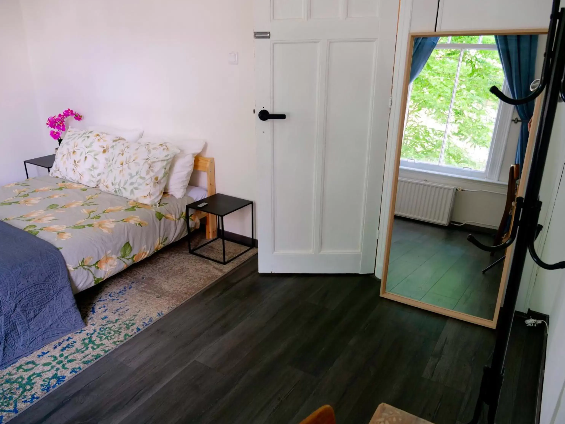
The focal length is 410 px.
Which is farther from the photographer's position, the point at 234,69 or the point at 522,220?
the point at 234,69

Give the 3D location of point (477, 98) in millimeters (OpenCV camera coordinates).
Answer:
(1271, -739, 2675)

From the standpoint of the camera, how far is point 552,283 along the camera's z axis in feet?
6.97

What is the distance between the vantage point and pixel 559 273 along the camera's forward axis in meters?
1.96

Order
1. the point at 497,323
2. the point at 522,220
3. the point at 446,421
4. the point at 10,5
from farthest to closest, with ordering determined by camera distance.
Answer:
the point at 10,5
the point at 497,323
the point at 446,421
the point at 522,220

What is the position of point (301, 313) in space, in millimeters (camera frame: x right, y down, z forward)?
(114, 619, 2517)

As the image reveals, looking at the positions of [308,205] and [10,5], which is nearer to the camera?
[308,205]

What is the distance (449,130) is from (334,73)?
927mm

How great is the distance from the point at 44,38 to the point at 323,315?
392 cm

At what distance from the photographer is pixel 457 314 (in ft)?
8.15

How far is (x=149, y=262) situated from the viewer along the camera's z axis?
3101 mm

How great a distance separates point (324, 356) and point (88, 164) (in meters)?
2.49

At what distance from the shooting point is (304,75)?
2.52 m

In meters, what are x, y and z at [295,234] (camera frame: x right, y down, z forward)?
(0.09, 0.16, 2.86)

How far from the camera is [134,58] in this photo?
3.53 m

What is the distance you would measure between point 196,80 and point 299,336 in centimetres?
213

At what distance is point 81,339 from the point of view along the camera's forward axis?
226 cm

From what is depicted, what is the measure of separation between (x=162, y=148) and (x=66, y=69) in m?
1.81

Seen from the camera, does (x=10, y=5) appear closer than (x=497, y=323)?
No

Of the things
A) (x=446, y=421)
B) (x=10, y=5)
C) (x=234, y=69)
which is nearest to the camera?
(x=446, y=421)

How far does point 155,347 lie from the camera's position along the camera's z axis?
2.21m

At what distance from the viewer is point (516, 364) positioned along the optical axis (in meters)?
2.09

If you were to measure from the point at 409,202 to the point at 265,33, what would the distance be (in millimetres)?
1509
